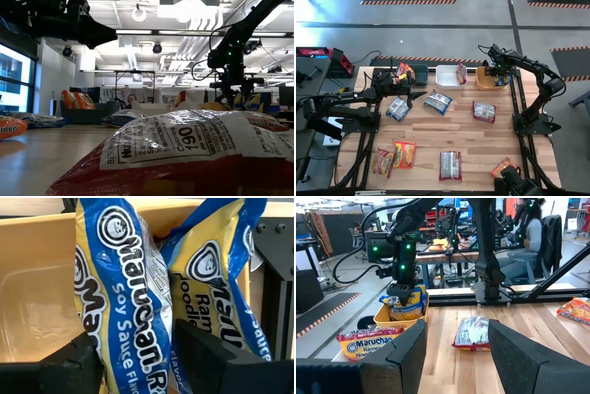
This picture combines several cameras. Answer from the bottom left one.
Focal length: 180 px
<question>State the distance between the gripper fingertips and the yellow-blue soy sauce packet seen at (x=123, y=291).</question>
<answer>4.5 cm</answer>
